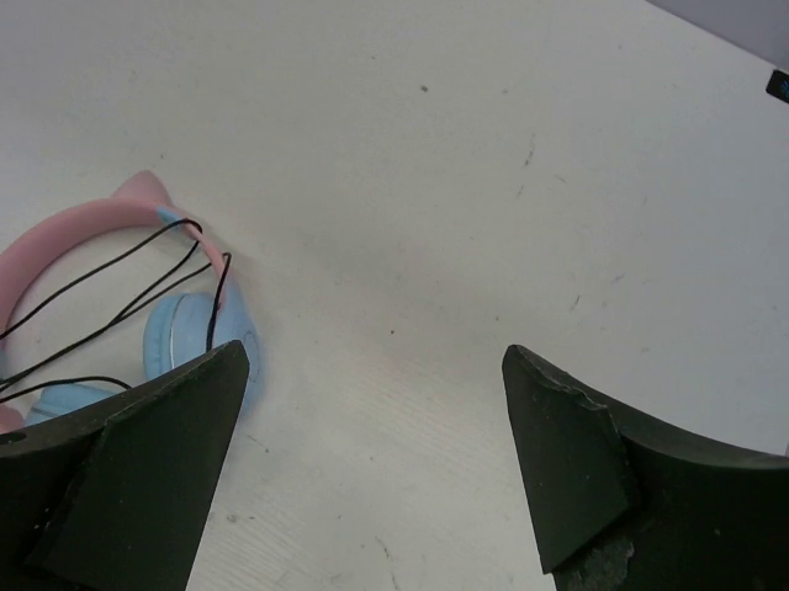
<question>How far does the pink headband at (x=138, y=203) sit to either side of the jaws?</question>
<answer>Left: 18.0 cm.</answer>
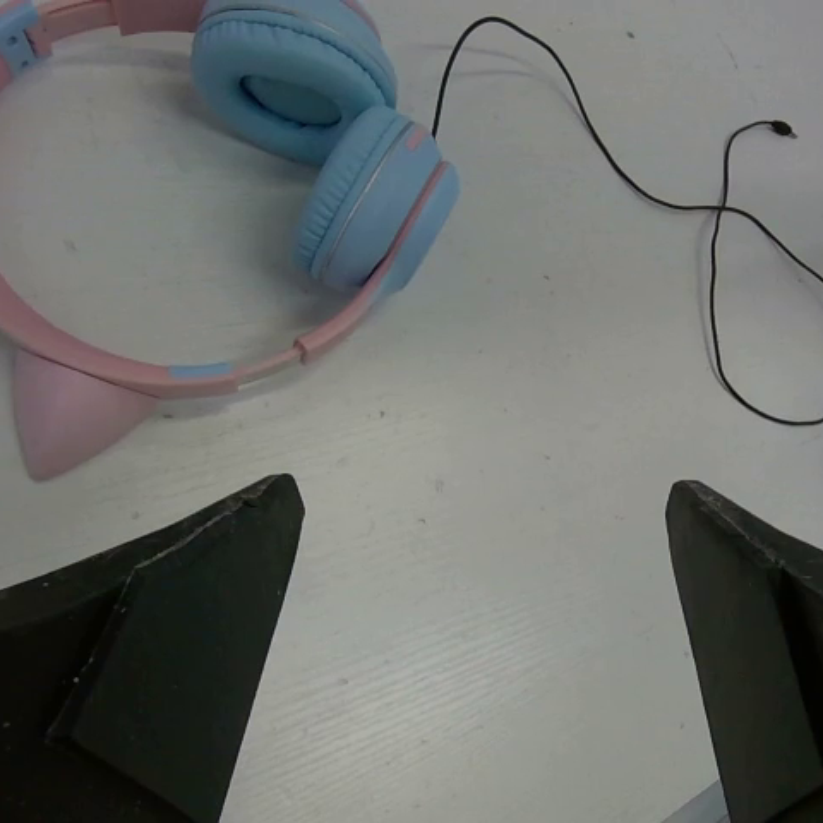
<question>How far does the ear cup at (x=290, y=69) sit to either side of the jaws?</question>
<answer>Left: 8.4 cm.</answer>
